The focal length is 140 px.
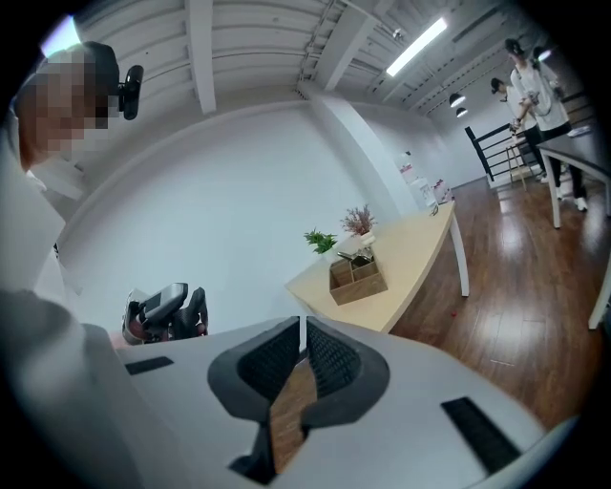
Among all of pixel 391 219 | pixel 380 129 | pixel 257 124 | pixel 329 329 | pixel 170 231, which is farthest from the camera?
pixel 380 129

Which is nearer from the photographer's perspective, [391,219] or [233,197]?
[233,197]

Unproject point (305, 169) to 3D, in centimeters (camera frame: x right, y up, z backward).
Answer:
(2.2, 82.3, -143.1)

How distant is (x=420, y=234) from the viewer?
1.912ft

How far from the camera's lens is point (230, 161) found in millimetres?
1176

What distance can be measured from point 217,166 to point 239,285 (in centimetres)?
110.1

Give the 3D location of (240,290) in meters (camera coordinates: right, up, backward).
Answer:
(-0.515, -0.364, -1.098)

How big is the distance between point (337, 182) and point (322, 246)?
0.931 metres

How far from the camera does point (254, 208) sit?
1.211 metres

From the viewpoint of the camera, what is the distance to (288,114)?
1.471 meters

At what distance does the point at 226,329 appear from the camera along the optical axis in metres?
1.018

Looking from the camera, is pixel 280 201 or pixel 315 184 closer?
pixel 280 201

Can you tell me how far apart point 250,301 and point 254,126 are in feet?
5.955

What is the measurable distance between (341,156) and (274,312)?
76.46 inches

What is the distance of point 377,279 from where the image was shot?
1.370ft

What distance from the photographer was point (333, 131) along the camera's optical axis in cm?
156.1

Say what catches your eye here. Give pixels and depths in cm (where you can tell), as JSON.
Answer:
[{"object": "dark wood floor", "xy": [516, 286]}, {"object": "green plant", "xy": [323, 239], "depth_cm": 104.8}, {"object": "open wooden box", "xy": [359, 278], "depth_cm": 48.1}, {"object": "pale wooden bench", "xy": [420, 243], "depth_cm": 52.0}]

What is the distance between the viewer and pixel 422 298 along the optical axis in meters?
1.028
